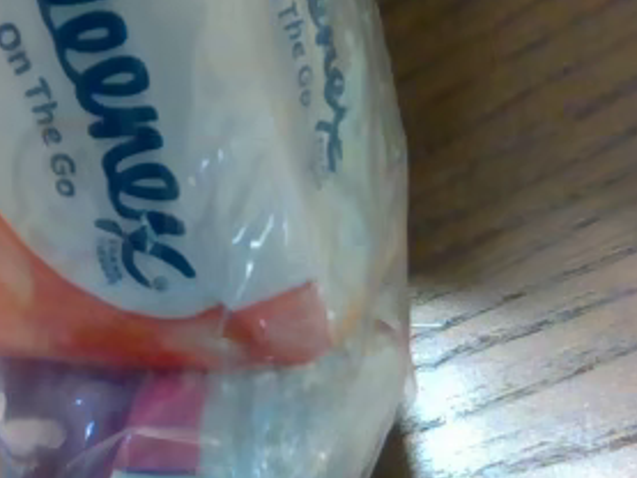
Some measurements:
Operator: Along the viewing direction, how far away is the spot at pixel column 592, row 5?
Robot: 0.110 m
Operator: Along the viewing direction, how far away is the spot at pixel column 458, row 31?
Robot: 0.112 m
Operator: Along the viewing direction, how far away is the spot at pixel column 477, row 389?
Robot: 0.128 m
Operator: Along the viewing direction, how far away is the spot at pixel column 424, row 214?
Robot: 0.121 m
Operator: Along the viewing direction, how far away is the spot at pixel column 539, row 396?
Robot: 0.128 m
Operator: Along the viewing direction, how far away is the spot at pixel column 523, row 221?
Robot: 0.120 m
